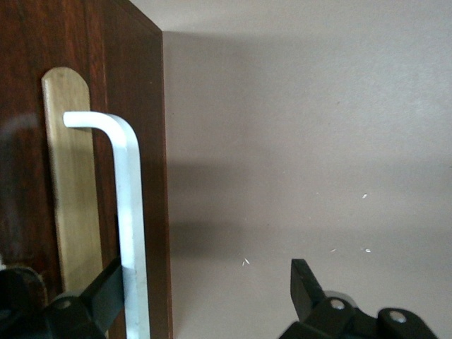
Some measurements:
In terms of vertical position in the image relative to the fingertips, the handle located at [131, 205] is further up.
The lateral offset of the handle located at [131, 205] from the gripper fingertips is 3.4 centimeters to the left.
